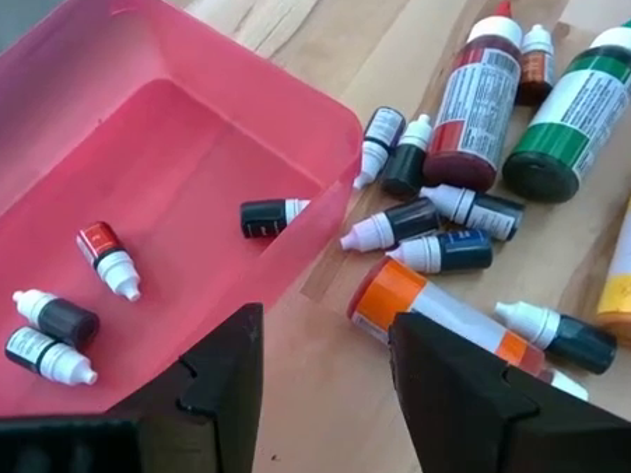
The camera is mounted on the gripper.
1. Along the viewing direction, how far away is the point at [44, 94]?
The depth is 26.9 centimetres.
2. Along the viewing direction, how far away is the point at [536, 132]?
The depth is 21.9 centimetres.
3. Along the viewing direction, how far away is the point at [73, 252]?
The depth is 25.1 centimetres.
